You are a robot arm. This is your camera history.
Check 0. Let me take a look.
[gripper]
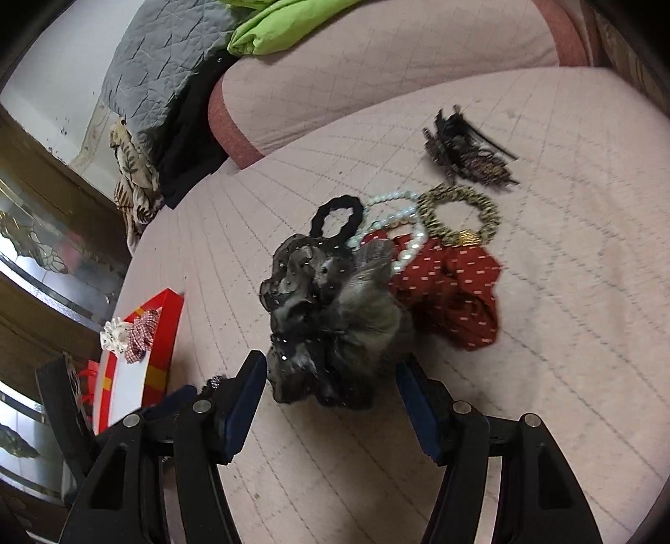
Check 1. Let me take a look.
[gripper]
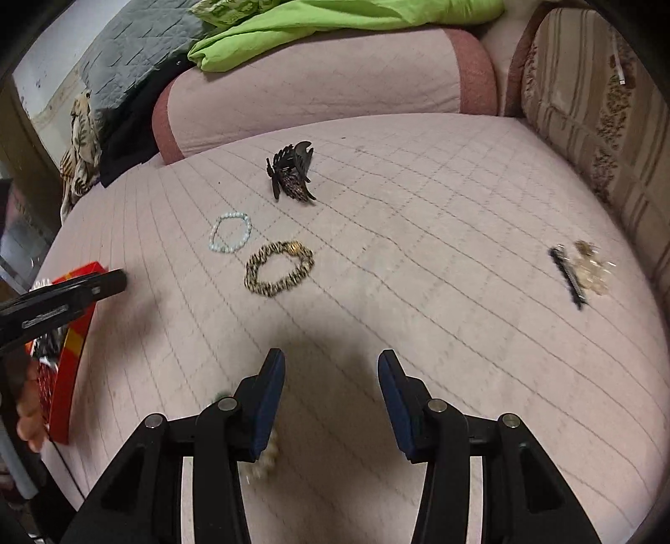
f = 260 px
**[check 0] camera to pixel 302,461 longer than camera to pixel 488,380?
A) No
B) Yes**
B

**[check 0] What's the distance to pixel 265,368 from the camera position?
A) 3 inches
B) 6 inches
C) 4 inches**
C

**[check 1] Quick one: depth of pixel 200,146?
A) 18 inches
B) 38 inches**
A

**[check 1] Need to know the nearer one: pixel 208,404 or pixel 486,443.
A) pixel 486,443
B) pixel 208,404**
A

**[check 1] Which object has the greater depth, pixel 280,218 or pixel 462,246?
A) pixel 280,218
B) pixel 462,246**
A

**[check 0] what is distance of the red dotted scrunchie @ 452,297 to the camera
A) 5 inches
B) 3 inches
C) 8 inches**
A

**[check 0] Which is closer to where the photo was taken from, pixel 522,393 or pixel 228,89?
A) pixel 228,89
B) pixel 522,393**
B

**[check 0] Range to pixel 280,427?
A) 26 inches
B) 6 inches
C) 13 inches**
B

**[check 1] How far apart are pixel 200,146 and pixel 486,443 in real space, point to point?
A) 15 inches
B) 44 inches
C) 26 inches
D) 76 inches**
C

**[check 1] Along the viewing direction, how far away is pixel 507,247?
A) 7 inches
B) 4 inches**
A

